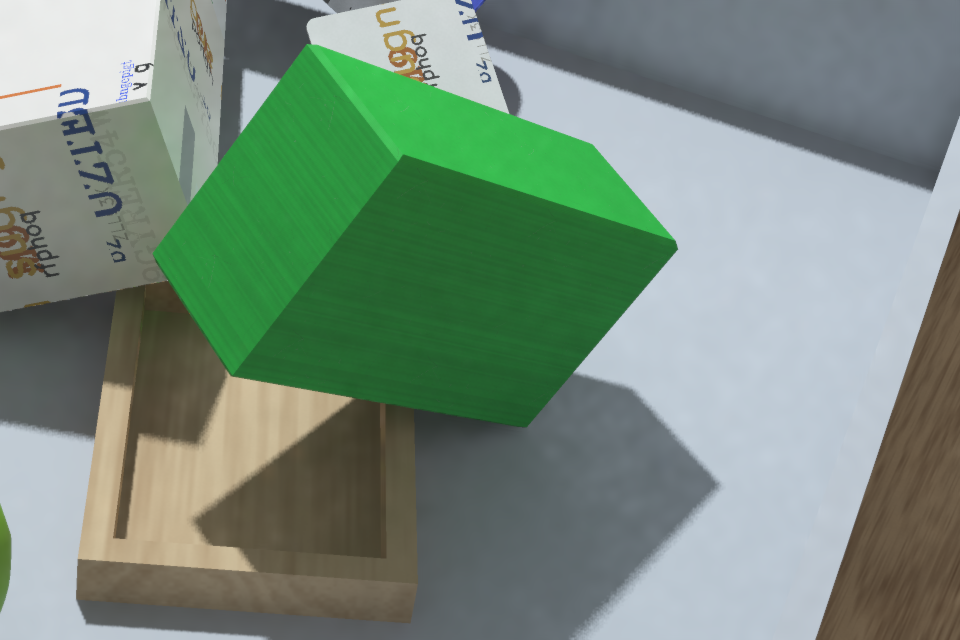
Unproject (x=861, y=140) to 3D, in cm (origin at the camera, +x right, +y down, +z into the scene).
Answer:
(13.1, -6.2, 73.6)

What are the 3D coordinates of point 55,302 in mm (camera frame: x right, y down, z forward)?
(-121, -5, 612)

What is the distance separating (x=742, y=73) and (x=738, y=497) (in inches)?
7.82

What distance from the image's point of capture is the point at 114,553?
0.52 metres

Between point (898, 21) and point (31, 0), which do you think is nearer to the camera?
point (31, 0)

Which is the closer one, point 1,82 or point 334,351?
point 334,351

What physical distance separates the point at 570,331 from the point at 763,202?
14.9cm

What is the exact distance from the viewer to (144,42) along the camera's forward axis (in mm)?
569

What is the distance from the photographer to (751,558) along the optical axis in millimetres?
574

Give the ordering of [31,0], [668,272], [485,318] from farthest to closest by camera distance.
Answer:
[668,272]
[31,0]
[485,318]

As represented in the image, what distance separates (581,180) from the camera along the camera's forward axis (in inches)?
22.20

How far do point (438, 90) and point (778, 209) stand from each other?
0.19 m

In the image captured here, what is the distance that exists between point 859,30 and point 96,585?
331mm

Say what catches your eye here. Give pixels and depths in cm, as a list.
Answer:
- block (408, 246): 51.2 cm

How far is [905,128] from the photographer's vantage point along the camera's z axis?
72.7 centimetres

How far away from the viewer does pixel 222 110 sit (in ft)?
2.29

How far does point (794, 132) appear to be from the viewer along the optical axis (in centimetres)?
73.8

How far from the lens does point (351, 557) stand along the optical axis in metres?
0.53
